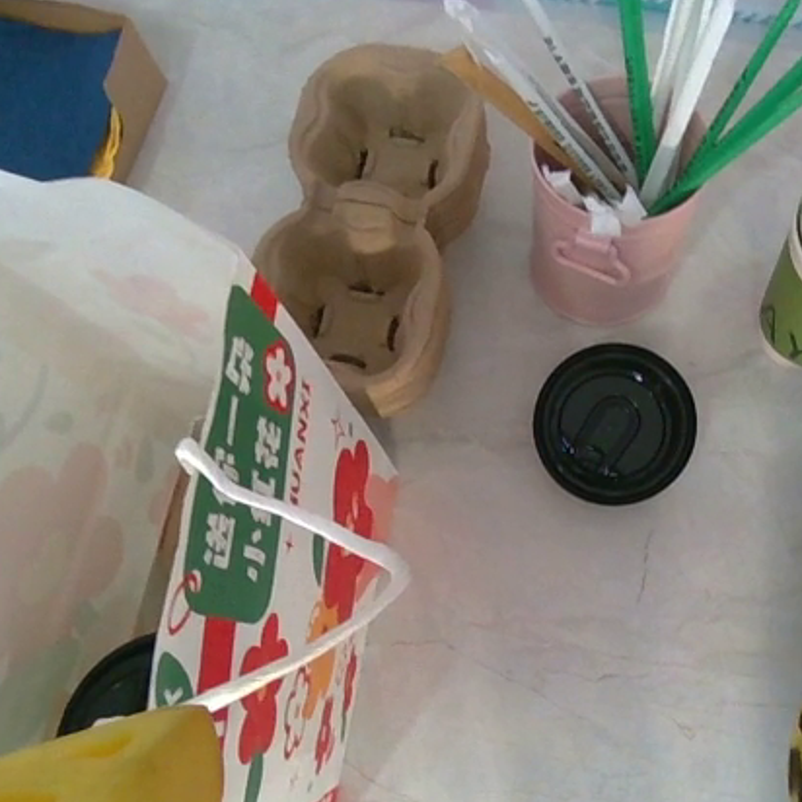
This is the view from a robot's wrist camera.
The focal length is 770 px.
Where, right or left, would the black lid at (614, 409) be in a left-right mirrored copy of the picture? left
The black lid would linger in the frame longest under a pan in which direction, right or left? right
